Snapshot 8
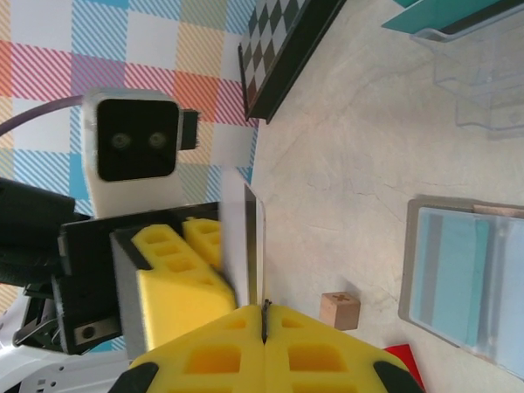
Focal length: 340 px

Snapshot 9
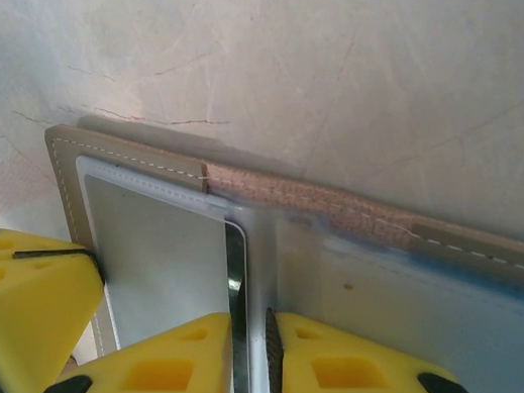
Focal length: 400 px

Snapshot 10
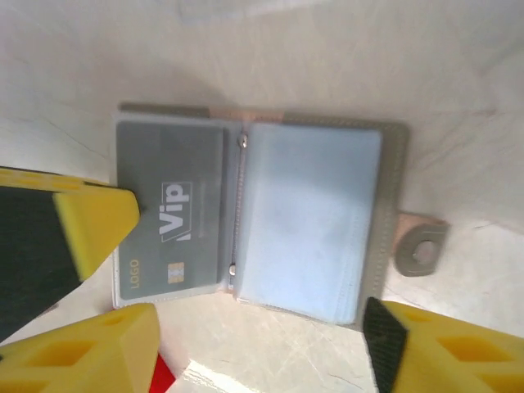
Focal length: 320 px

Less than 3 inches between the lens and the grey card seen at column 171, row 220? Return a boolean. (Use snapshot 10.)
false
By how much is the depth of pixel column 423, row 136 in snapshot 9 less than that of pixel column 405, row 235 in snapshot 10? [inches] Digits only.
3.4
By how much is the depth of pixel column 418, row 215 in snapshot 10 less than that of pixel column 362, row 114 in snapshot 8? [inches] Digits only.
8.8
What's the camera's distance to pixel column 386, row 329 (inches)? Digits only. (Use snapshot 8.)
12.7
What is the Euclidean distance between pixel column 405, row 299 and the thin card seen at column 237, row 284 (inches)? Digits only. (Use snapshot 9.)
1.5
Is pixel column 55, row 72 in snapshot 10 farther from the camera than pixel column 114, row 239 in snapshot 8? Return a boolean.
true
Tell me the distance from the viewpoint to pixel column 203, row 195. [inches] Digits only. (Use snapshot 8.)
28.6
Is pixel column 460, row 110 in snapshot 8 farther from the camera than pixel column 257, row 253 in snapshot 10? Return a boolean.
true
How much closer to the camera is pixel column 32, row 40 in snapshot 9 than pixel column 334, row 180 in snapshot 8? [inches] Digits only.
12.1
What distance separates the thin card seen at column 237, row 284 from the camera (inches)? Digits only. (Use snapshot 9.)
3.6
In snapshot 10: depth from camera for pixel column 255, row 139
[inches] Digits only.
6.3
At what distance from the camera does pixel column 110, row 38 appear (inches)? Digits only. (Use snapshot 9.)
3.6
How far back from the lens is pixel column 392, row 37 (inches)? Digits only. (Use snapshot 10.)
5.5
